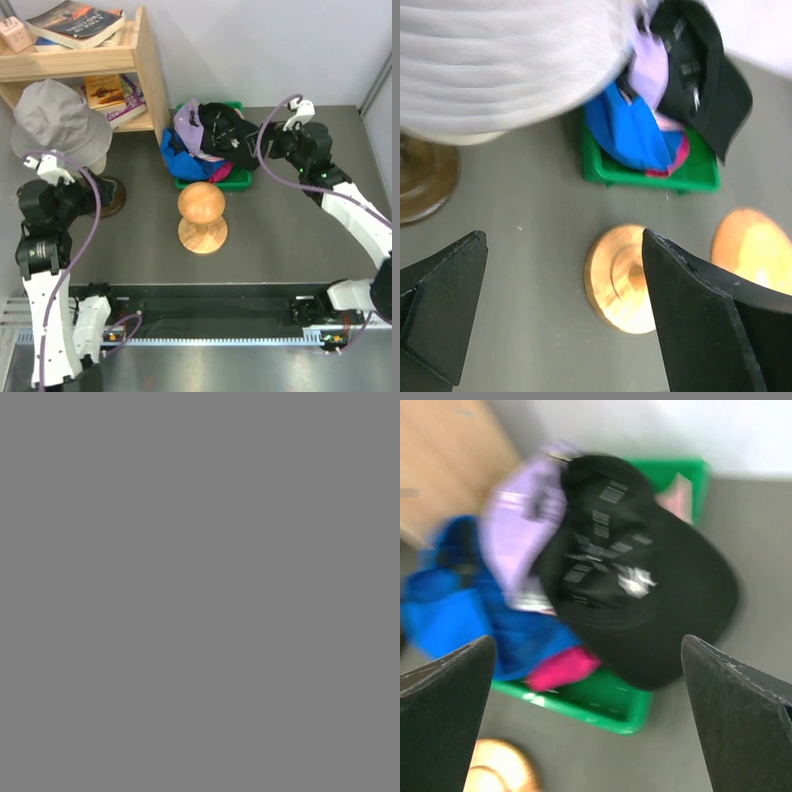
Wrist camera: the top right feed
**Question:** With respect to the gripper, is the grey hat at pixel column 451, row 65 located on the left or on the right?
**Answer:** Left

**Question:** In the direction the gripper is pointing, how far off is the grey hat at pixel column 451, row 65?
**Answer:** ~0.5 inches

